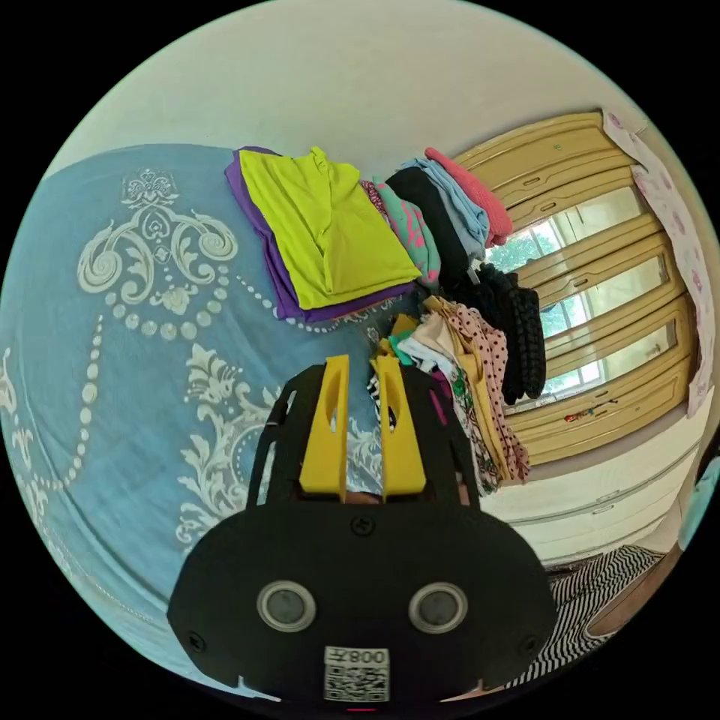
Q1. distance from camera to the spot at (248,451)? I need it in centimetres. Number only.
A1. 21.4

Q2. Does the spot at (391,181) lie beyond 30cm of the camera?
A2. Yes.

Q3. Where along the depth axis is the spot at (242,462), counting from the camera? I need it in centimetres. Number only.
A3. 20.4

